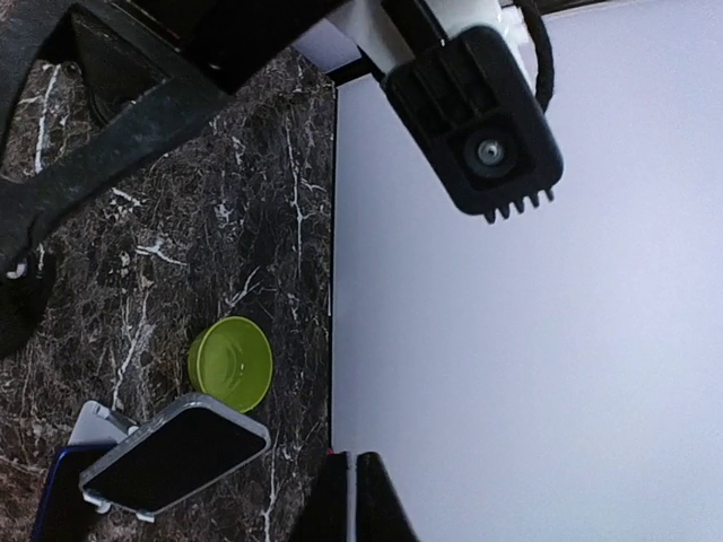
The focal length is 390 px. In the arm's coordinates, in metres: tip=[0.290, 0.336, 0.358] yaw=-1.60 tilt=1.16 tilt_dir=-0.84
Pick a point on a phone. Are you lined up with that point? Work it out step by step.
Phone: pixel (199, 439)
Where the gripper would land, going straight down: (36, 374)
Error right in the picture ≈ 0.061 m
Error up in the picture ≈ -0.022 m
Picture right, in the arm's axes = (cos(yaw), sin(yaw)) = (cos(-1.60), sin(-1.60)) = (-0.029, -1.000)
Picture up, in the arm's axes = (-sin(yaw), cos(yaw)) = (1.000, -0.029)
Move = error right · picture right + error up · picture up = 0.061 · (-0.029, -1.000) + (-0.022) · (1.000, -0.029) = (-0.024, -0.060) m
New position = tip + move = (0.290, 0.336) + (-0.024, -0.060) = (0.266, 0.276) m
Distance to move = √((-0.024)² + (-0.060)²) = 0.065 m
Lined up (within 0.02 m)? 0.065 ≥ 0.02, so no
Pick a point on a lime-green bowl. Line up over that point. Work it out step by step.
Lime-green bowl: pixel (229, 356)
Where the gripper would land, going straight down: (36, 374)
Error right in the picture ≈ 0.234 m
Error up in the picture ≈ 0.037 m
Picture right, in the arm's axes = (cos(yaw), sin(yaw)) = (cos(-1.60), sin(-1.60)) = (-0.029, -1.000)
Picture up, in the arm's axes = (-sin(yaw), cos(yaw)) = (1.000, -0.029)
Move = error right · picture right + error up · picture up = 0.234 · (-0.029, -1.000) + 0.037 · (1.000, -0.029) = (0.030, -0.235) m
New position = tip + move = (0.290, 0.336) + (0.030, -0.235) = (0.320, 0.101) m
Distance to move = √(0.030² + (-0.235)²) = 0.237 m
Lined up before the move (within 0.02 m)? 0.237 ≥ 0.02, so no
